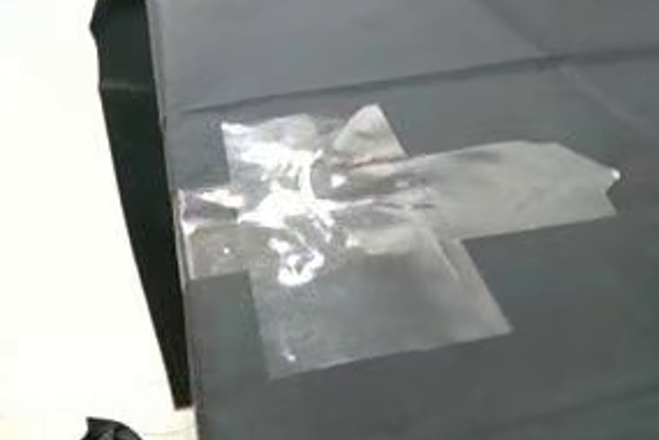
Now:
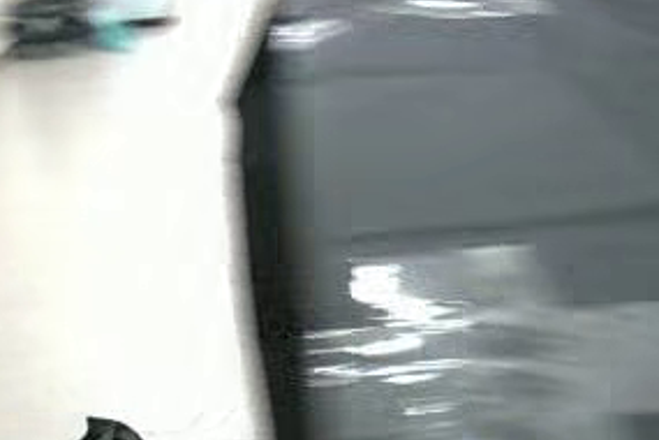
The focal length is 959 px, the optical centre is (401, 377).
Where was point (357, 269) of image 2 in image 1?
[220, 134]
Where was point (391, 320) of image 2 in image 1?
[253, 174]
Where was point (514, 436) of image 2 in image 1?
[377, 262]
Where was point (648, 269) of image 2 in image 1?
[506, 115]
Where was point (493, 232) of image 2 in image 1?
[353, 92]
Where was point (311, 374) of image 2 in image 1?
[179, 232]
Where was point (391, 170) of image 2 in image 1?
[254, 47]
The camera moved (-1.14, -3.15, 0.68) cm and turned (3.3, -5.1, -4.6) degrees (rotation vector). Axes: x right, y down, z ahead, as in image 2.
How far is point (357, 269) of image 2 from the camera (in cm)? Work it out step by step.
In image 1: (220, 134)
Lens distortion: small
Corrected for the turn = (220, 134) rotated by (-3.3, 5.1, 4.6) degrees = (326, 185)
Parallax in y = 185 - 269 = -84 px
Pixels from centre = 185 - 377 = -192 px
Depth = (focal length * move down - pixels from centre * move ahead) / parallax = (959 * (-3.15) - (-192) * 0.68) / (-84) = (-3020.85 - (-130.56)) / (-84) = -2890.29 / (-84) = 34.4 cm
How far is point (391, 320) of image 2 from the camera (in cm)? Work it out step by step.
In image 1: (253, 174)
Lens distortion: small
Corrected for the turn = (253, 174) rotated by (-3.3, 5.1, 4.6) degrees = (355, 225)
Parallax in y = 225 - 320 = -95 px
Pixels from centre = 225 - 377 = -152 px
Depth = (focal length * move down - pixels from centre * move ahead) / parallax = (959 * (-3.15) - (-152) * 0.68) / (-95) = (-3020.85 - (-103.36)) / (-95) = -2917.49 / (-95) = 30.7 cm
